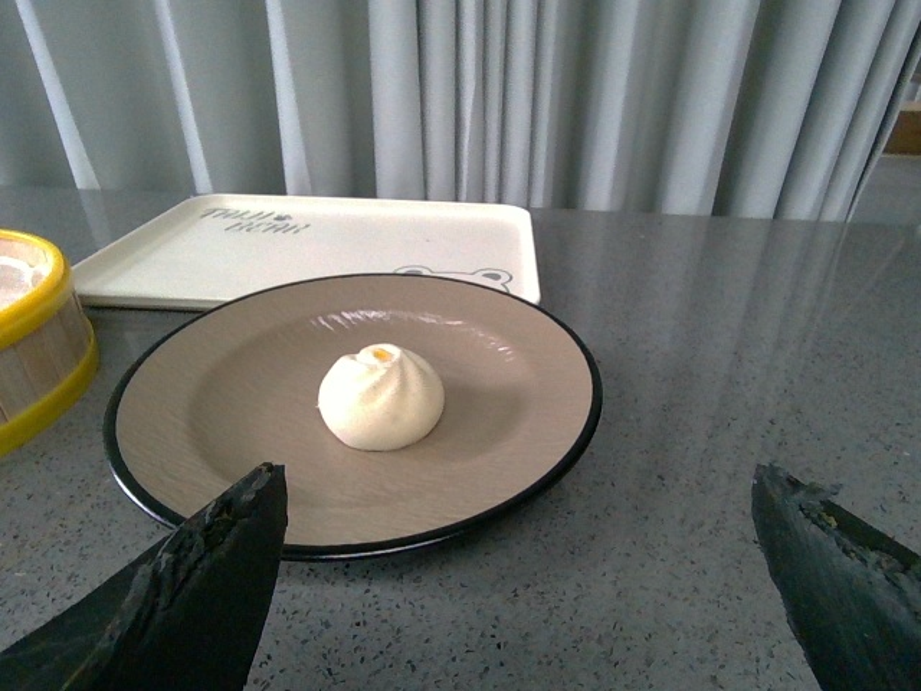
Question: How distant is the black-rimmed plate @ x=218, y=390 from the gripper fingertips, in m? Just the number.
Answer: 0.23

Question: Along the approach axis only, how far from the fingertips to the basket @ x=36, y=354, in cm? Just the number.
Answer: 18

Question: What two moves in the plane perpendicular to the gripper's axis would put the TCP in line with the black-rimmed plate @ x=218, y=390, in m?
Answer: left by 0.13, down by 0.09

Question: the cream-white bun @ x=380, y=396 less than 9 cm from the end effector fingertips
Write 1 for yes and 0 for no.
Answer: 0

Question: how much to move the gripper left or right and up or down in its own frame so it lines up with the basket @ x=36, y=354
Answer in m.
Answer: left by 0.23, down by 0.08

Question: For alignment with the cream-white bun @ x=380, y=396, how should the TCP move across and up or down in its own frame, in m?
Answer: left by 0.04, down by 0.07

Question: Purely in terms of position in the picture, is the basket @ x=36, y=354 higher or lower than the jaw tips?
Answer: higher

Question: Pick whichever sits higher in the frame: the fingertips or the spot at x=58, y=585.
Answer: the fingertips

